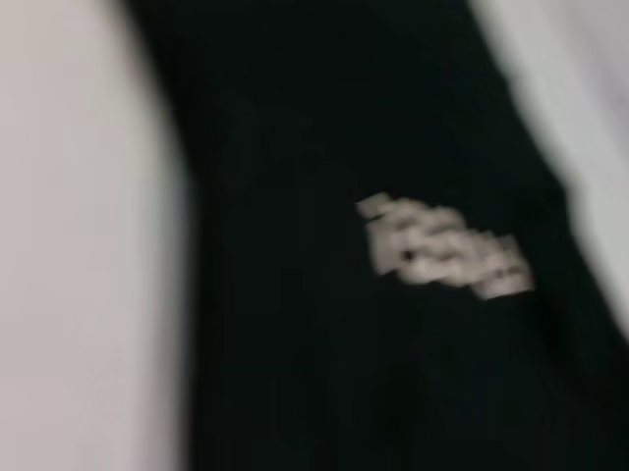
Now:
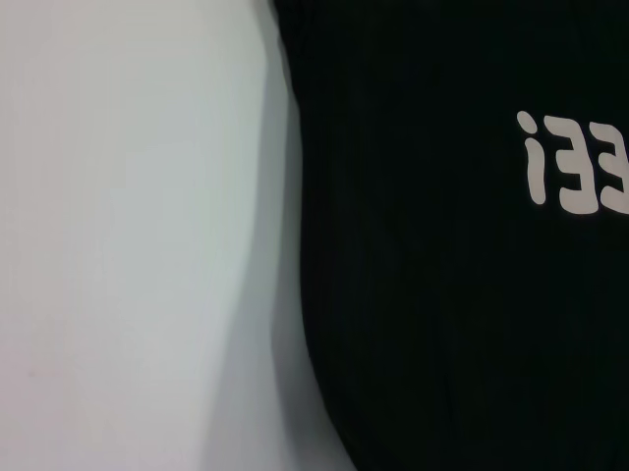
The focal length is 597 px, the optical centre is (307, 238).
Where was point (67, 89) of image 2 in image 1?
[24, 120]
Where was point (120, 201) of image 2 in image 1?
[66, 221]
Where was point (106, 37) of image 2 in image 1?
[61, 79]
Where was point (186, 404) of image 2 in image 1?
[117, 408]
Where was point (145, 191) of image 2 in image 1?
[89, 215]
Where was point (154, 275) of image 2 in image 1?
[93, 289]
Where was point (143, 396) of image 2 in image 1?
[79, 398]
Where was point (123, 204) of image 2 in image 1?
[68, 224]
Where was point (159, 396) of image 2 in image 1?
[93, 399]
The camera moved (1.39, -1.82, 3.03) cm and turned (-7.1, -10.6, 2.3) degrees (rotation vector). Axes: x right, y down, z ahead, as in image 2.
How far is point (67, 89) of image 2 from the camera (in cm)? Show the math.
Match in image 1: (24, 120)
Lens distortion: small
Corrected for the turn = (24, 120) rotated by (7.1, 10.6, -2.3) degrees = (138, 61)
Parallax in x = 138 - 67 = 71 px
Pixels from centre = 138 - 307 = -169 px
Depth = (focal length · move right - pixels from centre · move ahead) / parallax = (597 · 1.39 - (-169) · 3.03) / 71 = (829.83 - (-512.07)) / 71 = 1341.9 / 71 = 18.9 cm
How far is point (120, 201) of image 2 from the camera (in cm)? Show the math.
Match in image 1: (66, 221)
Lens distortion: small
Corrected for the turn = (66, 221) rotated by (7.1, 10.6, -2.3) degrees = (183, 156)
Parallax in x = 183 - 120 = 63 px
Pixels from centre = 183 - 307 = -124 px
Depth = (focal length · move right - pixels from centre · move ahead) / parallax = (597 · 1.39 - (-124) · 3.03) / 63 = (829.83 - (-375.72)) / 63 = 1205.55 / 63 = 19.1 cm
